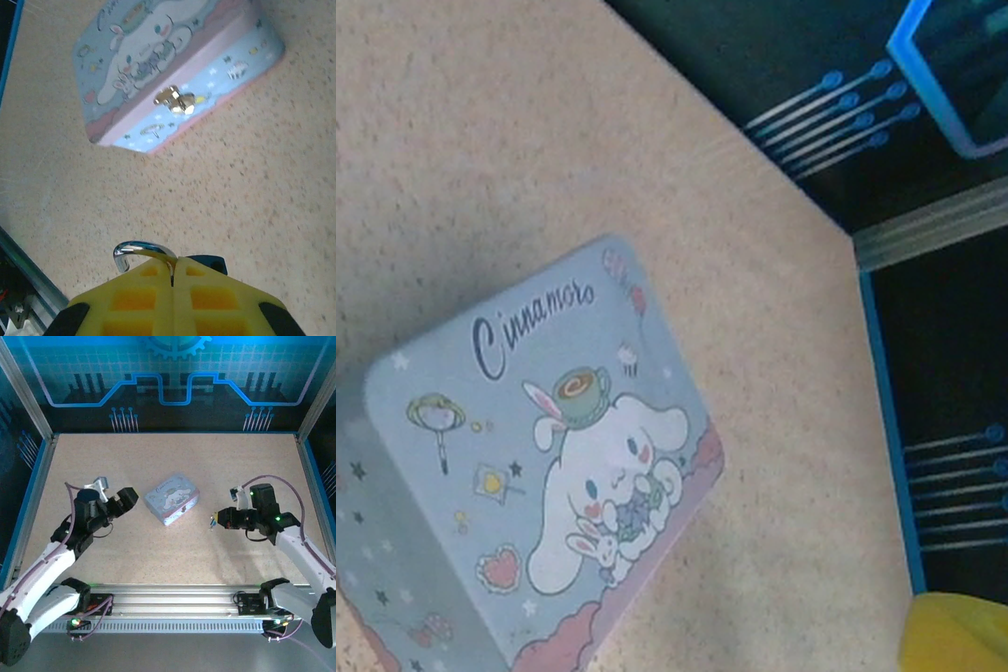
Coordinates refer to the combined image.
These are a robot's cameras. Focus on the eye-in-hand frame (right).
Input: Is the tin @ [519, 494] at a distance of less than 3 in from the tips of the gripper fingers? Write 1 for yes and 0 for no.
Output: 0
